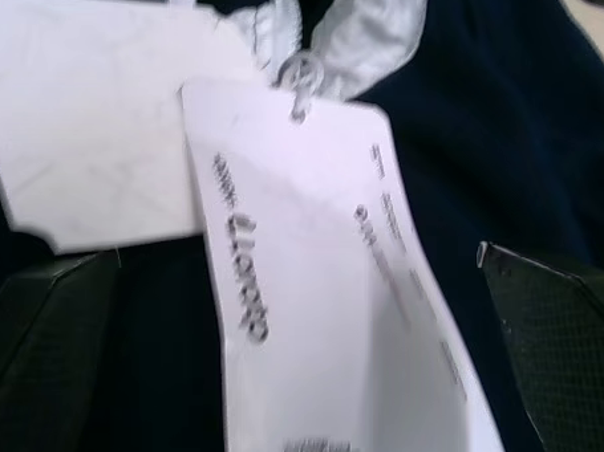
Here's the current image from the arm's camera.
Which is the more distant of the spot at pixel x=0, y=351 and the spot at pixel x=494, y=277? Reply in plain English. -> The spot at pixel x=494, y=277 is more distant.
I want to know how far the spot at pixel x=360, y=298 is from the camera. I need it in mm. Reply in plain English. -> Estimated at 114 mm.
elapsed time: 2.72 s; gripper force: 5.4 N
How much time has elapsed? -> 2.72 s
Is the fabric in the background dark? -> Yes, it is dark.
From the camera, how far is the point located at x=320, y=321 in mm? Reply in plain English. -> It's roughly 105 mm from the lens.
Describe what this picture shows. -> White card tags, one with printed text and a small loop through its top, lie over dark navy fabric between two dark gripper fingers.
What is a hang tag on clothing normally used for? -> It gives shoppers details such as the brand, size or price.
